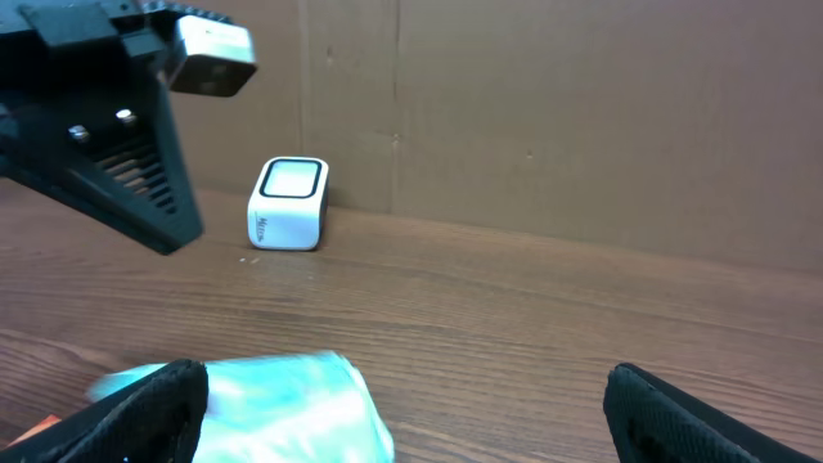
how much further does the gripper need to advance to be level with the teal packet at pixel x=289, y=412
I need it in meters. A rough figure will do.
0.14
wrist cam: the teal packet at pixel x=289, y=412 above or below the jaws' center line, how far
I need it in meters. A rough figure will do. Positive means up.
-0.17
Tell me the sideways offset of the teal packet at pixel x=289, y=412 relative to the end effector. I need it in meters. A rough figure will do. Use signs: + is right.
-0.08
